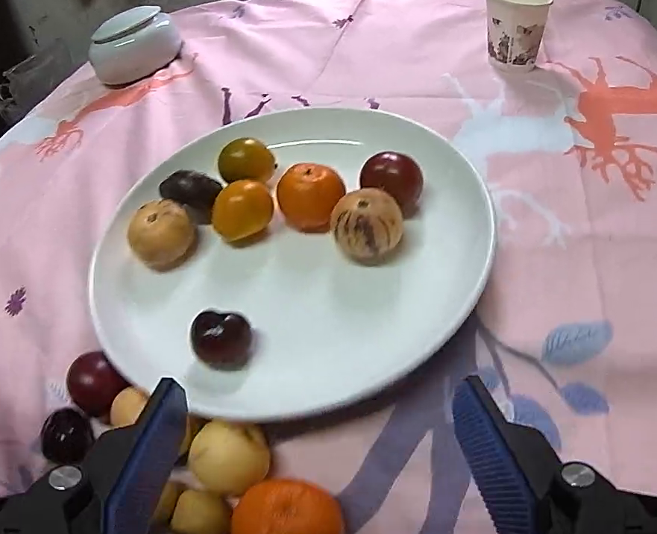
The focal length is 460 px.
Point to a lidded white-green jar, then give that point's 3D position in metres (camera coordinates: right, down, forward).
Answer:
(135, 45), at (-0.262, -0.302, 0.533)

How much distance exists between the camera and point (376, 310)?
0.255 metres

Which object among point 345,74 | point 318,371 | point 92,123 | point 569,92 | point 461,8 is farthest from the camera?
point 461,8

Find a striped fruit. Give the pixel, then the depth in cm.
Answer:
(367, 226), 25.4 cm

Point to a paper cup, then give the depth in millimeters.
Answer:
(516, 26), 378 millimeters

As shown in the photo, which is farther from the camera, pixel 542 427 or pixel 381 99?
pixel 381 99

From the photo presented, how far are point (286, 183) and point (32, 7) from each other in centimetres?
168.4

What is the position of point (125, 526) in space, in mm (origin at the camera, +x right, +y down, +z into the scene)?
(-38, 49, 70)

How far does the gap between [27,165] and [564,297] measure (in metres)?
0.571

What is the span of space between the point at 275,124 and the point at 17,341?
268 mm

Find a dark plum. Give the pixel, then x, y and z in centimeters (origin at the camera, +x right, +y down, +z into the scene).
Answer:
(221,339), at (-5.5, 3.8, 23.1)

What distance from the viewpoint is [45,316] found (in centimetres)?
29.9

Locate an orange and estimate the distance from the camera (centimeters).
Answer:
(286, 527), 15.7 centimeters

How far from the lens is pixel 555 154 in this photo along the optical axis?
317 millimetres

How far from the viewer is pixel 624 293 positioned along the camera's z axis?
0.227 metres

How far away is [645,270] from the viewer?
9.17 inches

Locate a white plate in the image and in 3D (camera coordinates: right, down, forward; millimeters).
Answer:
[403,301], at (42, 19, 255)

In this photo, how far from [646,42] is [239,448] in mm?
612

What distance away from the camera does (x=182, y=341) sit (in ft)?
0.848

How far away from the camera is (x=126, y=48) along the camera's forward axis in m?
0.530

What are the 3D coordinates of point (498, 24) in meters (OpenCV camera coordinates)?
(0.169, -0.241, 0.388)

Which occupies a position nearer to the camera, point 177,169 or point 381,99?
point 177,169

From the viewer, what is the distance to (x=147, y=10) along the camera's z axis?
54.6cm
